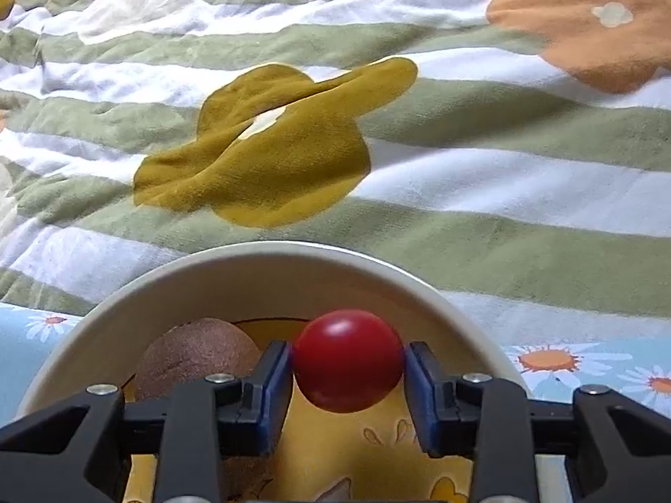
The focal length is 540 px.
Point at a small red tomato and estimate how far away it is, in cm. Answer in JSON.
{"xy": [347, 354], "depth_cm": 13.4}
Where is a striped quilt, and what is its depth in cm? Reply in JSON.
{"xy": [588, 96], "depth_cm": 47.0}
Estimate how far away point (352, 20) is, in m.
0.623
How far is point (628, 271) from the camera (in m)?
0.376
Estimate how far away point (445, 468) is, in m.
0.163
